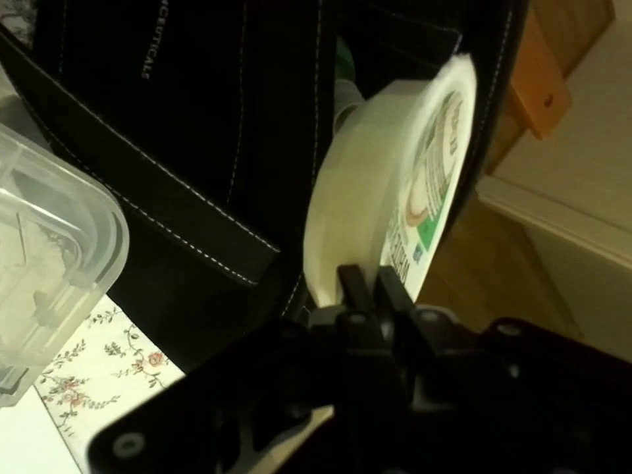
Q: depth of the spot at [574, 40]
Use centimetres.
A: About 239.1 centimetres
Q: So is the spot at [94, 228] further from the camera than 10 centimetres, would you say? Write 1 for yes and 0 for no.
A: 1
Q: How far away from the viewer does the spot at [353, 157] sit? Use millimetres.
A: About 172 millimetres
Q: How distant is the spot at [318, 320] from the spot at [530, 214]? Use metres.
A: About 2.472 metres
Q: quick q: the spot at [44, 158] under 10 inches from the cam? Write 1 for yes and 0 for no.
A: 1
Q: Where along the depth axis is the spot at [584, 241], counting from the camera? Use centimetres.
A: About 221.9 centimetres
